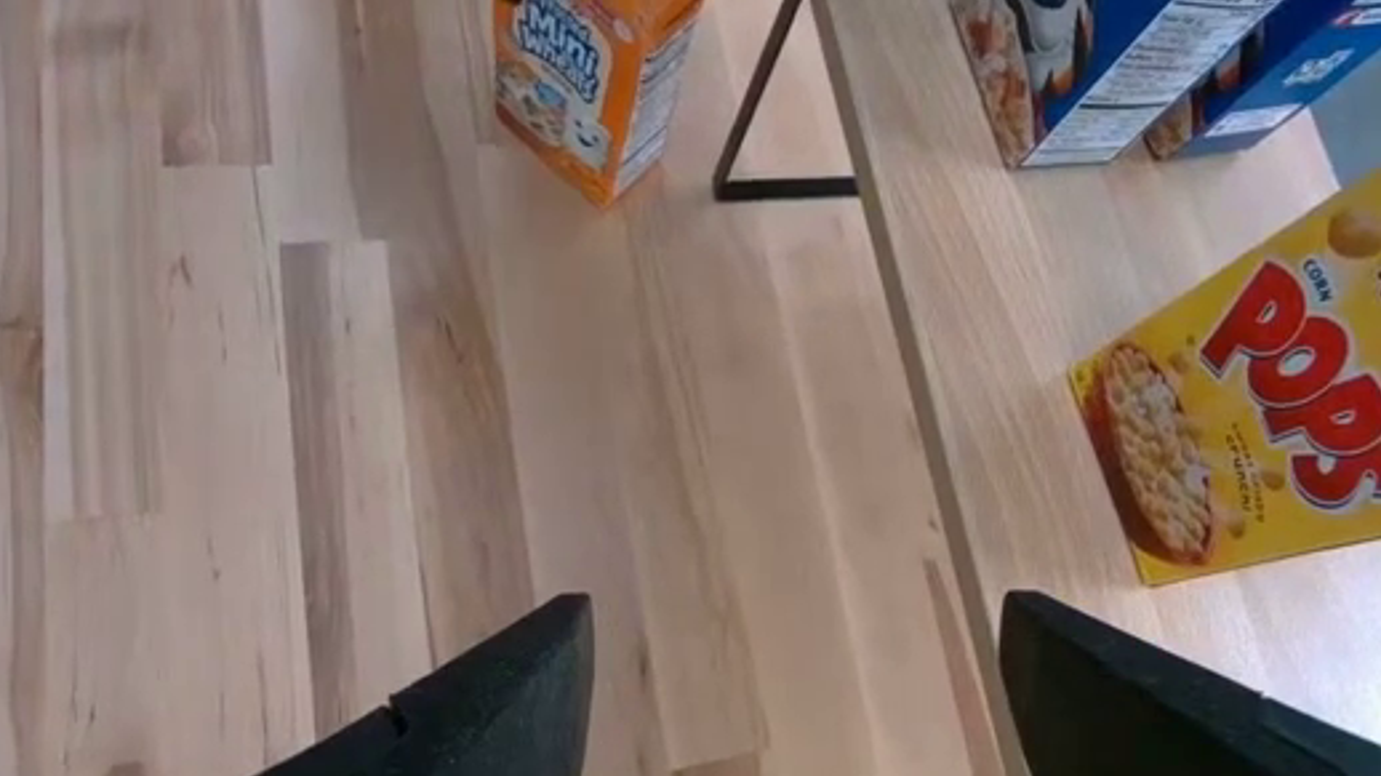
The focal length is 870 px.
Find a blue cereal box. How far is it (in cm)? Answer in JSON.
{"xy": [1193, 132], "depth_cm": 29.3}
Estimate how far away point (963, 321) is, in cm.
27.1
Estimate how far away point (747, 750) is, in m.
0.365
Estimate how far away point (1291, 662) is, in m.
0.266
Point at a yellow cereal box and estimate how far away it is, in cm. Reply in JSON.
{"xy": [1323, 409], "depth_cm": 19.5}
